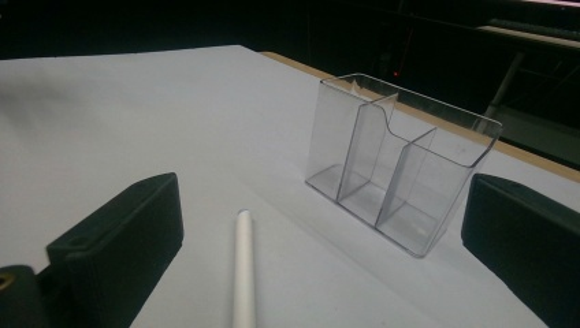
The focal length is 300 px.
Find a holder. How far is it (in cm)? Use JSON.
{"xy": [401, 146], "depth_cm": 20.3}
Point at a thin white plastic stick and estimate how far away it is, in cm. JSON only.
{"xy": [244, 301], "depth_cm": 17.4}
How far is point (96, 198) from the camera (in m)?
0.238
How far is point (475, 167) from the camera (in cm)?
18.2
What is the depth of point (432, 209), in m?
0.201
